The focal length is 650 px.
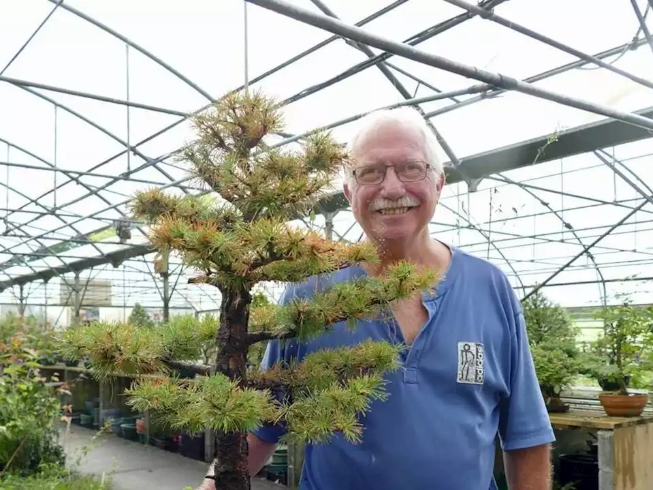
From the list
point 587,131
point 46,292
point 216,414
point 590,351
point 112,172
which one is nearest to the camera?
point 216,414

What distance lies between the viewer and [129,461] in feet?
20.0

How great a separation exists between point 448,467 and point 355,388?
316mm

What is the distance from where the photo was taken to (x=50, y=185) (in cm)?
927

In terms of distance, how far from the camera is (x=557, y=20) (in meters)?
4.52

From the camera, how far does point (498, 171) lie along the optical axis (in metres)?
5.97

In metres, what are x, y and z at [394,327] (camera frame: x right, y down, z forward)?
(0.13, 0.16, 1.26)

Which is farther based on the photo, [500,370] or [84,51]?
[84,51]

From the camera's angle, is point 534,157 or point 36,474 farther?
point 534,157

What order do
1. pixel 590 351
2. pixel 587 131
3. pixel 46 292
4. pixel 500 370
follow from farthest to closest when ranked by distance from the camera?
pixel 46 292 → pixel 587 131 → pixel 590 351 → pixel 500 370

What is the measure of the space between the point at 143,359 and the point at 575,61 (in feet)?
14.9

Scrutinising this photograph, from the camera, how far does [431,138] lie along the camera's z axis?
4.16 ft

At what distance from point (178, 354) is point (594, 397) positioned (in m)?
4.21

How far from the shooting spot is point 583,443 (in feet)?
13.9

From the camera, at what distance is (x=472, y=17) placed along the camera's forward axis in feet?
14.4

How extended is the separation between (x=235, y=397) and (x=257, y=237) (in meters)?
0.23

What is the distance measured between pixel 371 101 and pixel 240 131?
4600mm

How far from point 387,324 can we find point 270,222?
377mm

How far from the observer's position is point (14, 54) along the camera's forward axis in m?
5.43

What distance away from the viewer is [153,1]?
4.96 m

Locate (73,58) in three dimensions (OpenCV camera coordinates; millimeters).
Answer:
(-2252, -1663, 5749)

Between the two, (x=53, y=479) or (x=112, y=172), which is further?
(x=112, y=172)

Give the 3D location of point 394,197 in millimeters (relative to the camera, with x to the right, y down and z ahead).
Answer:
(121, -85, 1168)
